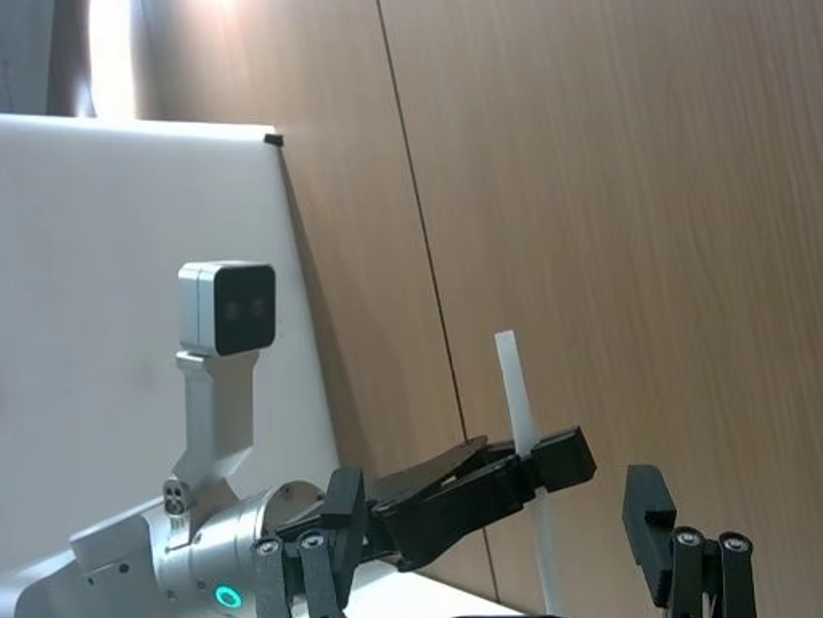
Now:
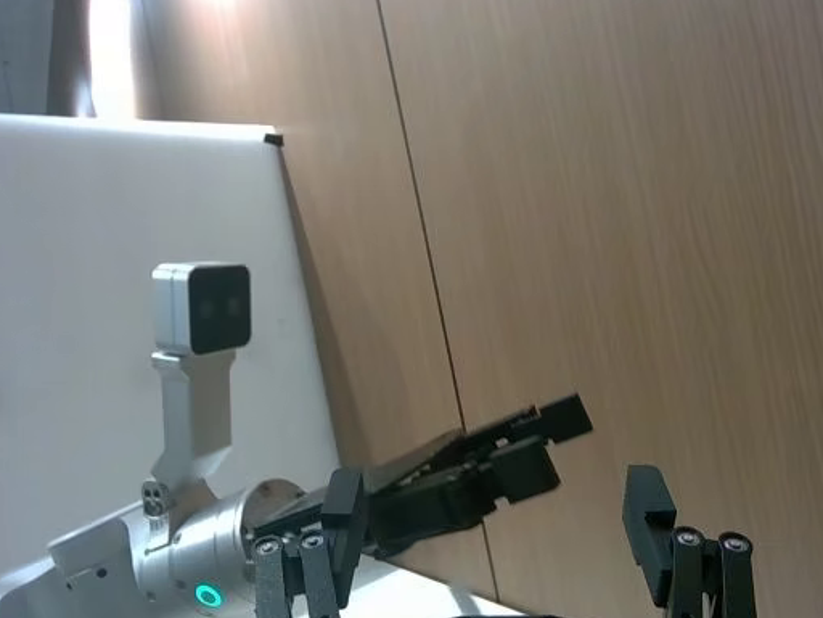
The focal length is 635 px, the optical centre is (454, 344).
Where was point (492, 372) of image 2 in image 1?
[492, 372]
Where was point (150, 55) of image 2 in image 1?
[150, 55]
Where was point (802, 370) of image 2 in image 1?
[802, 371]
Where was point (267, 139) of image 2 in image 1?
[267, 139]
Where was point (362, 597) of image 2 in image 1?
[362, 598]
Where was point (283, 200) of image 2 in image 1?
[283, 200]
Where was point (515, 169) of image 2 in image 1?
[515, 170]
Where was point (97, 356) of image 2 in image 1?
[97, 356]
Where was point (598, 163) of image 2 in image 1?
[598, 164]
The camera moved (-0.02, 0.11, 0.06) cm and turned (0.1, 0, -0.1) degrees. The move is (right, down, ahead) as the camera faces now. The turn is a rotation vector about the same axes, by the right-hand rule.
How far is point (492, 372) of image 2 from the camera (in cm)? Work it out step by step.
In image 1: (492, 372)
Lens distortion: small
With the camera's turn undone = (492, 372) rotated by (-0.1, 0, 0.1) degrees = (492, 373)
Shift in y = 373 − 372 = 1 px, too small to triangulate
Estimated depth ≈ 65.5 cm
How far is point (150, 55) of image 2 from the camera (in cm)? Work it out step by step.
In image 1: (150, 55)
Lens distortion: small
With the camera's turn undone = (150, 55) rotated by (-0.1, 0, 0.1) degrees = (151, 56)
Shift in x = 151 − 150 = 1 px, too small to triangulate
Estimated depth ≈ 147.2 cm
